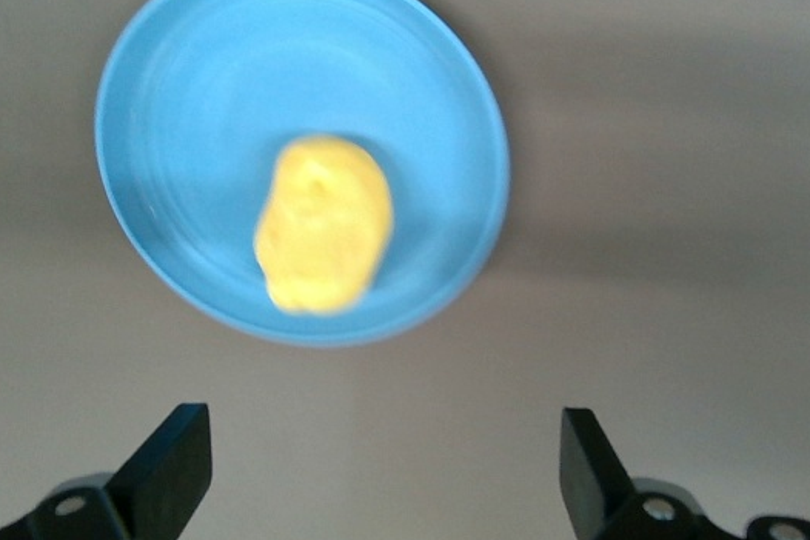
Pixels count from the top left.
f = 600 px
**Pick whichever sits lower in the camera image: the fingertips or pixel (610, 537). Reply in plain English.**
In the camera image, pixel (610, 537) appears lower than the fingertips.

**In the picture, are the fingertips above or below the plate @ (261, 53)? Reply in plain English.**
The fingertips appear below the plate @ (261, 53) in the picture.

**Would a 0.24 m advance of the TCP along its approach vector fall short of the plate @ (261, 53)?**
No.

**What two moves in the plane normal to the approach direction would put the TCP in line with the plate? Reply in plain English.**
Jog 0.067 m left and 0.116 m up.

